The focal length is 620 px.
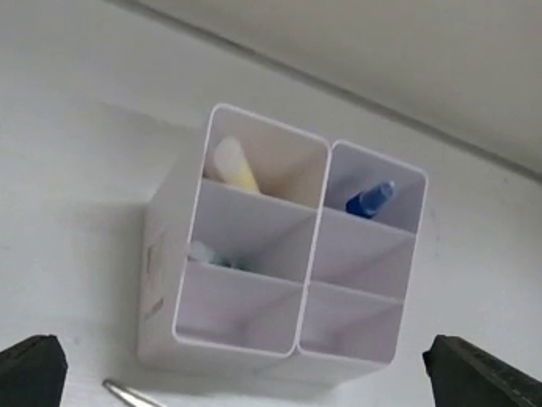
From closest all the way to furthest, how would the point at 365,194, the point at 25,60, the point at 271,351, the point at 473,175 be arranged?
1. the point at 271,351
2. the point at 365,194
3. the point at 25,60
4. the point at 473,175

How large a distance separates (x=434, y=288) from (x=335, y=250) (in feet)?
0.646

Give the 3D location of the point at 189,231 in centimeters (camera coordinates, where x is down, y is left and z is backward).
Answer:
(1.9, 5.3, -40.0)

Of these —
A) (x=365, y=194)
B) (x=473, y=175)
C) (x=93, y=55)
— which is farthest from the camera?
(x=473, y=175)

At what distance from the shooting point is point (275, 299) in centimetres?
45.5

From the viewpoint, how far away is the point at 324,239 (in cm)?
49.0

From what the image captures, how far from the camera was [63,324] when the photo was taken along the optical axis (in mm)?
429

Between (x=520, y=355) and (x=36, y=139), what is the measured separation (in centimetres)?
55.2

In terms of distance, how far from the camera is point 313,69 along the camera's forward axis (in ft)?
2.377

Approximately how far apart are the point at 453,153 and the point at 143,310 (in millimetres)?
491

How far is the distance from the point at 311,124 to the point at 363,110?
9.2 centimetres

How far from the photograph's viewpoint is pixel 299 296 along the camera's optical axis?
1.440 feet

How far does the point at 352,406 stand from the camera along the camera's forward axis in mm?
524

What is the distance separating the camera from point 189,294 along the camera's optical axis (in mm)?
437

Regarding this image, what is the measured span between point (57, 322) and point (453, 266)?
44.1 cm

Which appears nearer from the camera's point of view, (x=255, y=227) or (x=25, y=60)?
(x=255, y=227)

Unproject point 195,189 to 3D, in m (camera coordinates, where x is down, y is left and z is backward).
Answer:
(-0.008, 0.049, -0.406)

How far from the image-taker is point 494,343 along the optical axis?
2.180 ft

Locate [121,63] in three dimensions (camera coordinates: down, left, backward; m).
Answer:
(-0.124, 0.135, -0.574)

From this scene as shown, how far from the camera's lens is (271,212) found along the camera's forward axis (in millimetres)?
447

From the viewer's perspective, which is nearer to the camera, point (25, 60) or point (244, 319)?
point (244, 319)

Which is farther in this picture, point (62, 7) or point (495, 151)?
point (495, 151)

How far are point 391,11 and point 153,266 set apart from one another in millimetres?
378
